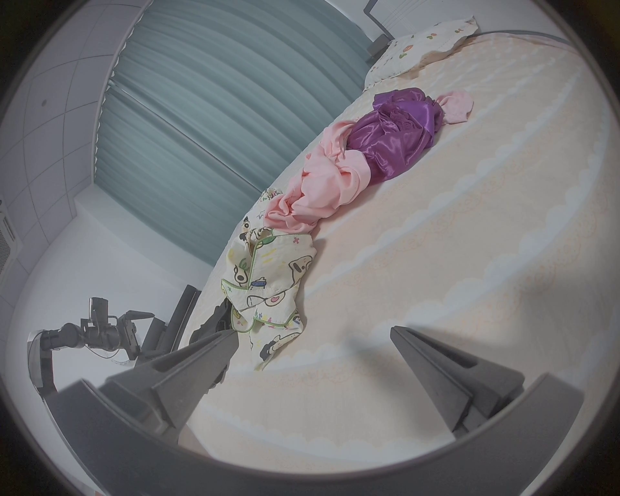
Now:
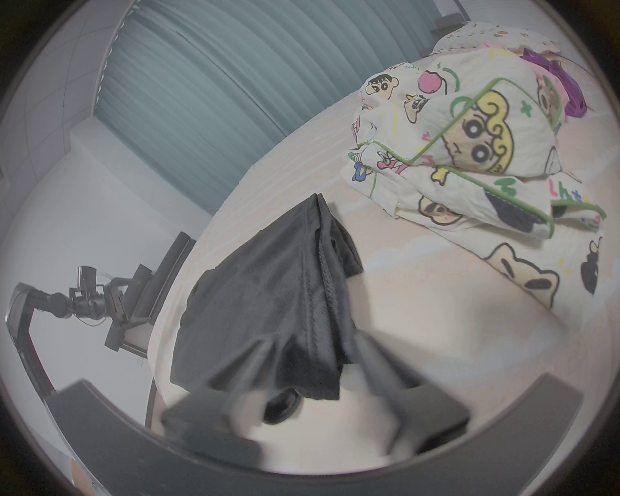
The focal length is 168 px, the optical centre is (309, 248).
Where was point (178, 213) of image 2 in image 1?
[183, 269]
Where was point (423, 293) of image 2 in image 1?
[241, 341]
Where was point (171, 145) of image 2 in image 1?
[168, 210]
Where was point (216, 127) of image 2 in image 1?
[203, 192]
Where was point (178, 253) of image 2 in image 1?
[187, 304]
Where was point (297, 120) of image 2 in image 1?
[268, 177]
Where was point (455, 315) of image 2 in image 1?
[242, 350]
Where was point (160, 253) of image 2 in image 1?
[171, 306]
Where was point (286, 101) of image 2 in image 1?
[256, 163]
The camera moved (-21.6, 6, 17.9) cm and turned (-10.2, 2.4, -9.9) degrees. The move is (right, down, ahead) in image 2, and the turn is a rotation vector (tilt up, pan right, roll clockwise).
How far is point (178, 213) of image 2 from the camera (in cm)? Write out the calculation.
Match in image 1: (183, 269)
Lens distortion: too large to triangulate
Estimated depth ≈ 186.7 cm
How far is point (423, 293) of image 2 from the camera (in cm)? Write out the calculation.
Match in image 1: (241, 341)
Lens distortion: too large to triangulate
Estimated depth ≈ 8.7 cm
